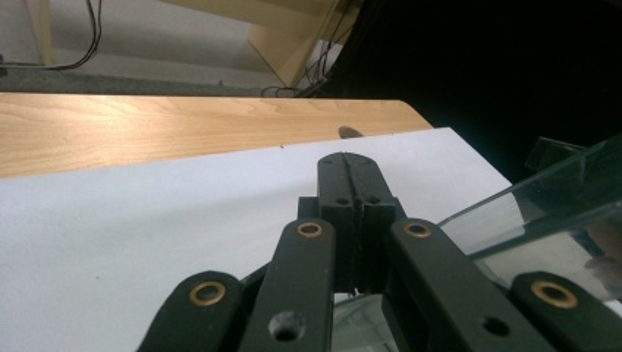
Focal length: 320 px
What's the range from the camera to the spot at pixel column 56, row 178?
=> 0.183 meters.
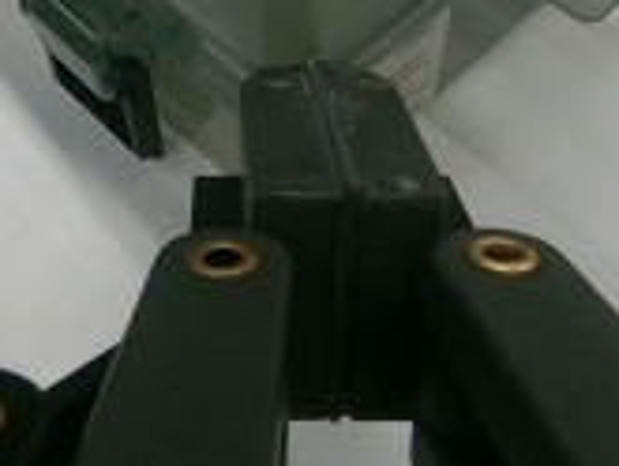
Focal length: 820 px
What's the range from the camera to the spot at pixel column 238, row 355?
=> 0.063 meters.
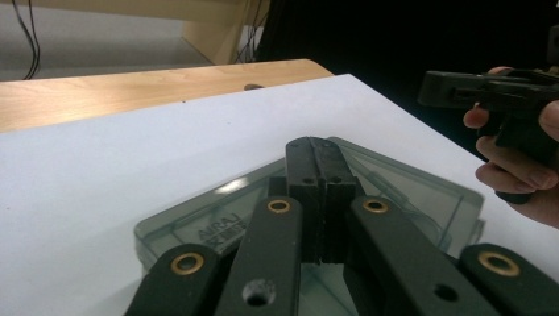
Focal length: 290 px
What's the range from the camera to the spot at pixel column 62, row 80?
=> 0.308 meters.
